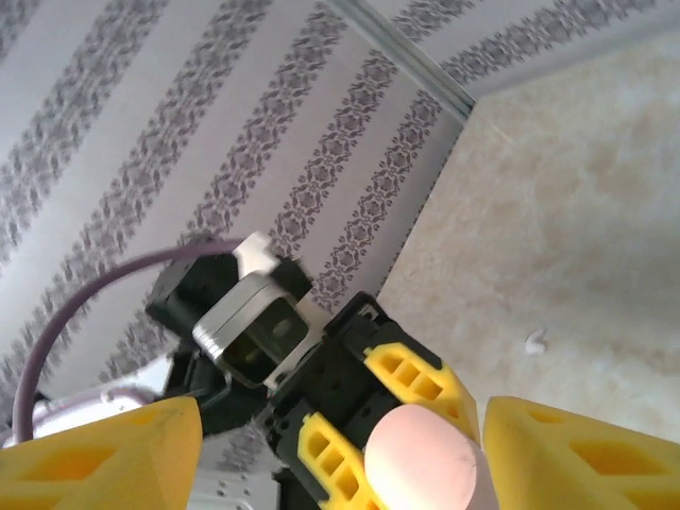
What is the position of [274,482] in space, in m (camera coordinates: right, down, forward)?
(-0.080, 0.273, 0.507)

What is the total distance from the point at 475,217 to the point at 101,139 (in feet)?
2.051

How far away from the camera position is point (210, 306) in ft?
0.888

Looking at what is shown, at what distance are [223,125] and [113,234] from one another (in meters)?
0.266

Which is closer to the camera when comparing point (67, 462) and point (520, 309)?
point (67, 462)

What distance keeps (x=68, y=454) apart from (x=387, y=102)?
88.9 centimetres

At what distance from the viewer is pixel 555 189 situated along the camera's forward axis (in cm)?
57.6

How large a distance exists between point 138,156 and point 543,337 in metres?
0.667

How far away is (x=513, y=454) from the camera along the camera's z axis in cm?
7.9

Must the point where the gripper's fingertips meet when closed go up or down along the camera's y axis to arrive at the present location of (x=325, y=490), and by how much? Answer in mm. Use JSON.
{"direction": "down", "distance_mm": 65}

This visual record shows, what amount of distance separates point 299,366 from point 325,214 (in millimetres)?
630

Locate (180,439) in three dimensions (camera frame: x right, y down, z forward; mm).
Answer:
(-32, 36, 83)

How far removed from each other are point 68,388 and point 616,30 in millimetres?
1011

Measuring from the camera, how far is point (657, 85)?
518mm

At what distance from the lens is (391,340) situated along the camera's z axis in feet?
0.701

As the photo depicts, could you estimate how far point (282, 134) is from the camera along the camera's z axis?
0.790 m

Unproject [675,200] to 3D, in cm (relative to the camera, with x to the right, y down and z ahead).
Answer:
(34.9, -6.2, 43.0)

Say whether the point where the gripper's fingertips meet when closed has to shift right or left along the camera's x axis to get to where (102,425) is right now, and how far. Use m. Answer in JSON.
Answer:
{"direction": "left", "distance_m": 0.044}

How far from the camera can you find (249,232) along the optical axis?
2.574 feet

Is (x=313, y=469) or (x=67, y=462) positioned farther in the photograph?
(x=313, y=469)

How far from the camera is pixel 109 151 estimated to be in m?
0.679

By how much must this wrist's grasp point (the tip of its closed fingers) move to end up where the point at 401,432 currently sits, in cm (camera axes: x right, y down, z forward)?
(2.5, 3.6, 7.9)

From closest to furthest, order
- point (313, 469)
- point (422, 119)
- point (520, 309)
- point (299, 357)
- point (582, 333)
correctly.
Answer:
point (313, 469) → point (299, 357) → point (582, 333) → point (520, 309) → point (422, 119)

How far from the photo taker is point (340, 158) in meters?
0.843

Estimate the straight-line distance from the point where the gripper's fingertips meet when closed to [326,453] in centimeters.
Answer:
11.0

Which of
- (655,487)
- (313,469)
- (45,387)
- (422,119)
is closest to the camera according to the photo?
(655,487)

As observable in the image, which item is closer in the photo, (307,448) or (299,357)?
(307,448)
